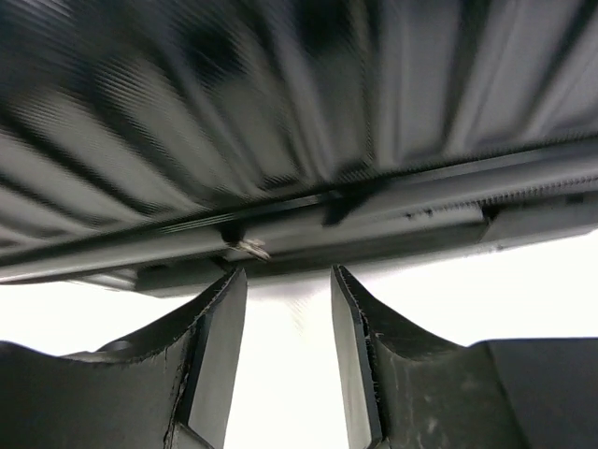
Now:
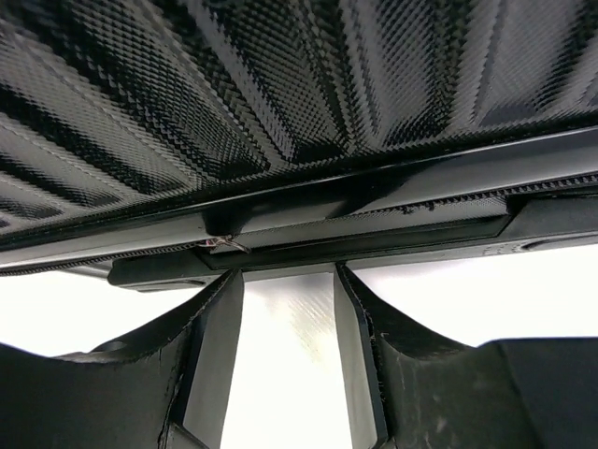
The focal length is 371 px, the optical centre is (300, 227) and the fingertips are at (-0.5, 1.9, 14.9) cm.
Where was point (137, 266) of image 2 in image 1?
[161, 274]
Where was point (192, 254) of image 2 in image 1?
[211, 262]
